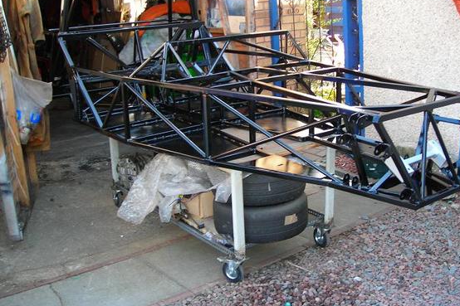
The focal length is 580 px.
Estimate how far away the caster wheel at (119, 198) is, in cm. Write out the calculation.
Edge pixels: (118, 190), (118, 207)
Physical size ≈ 12.7 cm
Size in the image = 207 - 190 = 17 px
Distance from the camera = focal length · physical size / size in the image = 580 · 12.7 / 17 = 433.3 cm
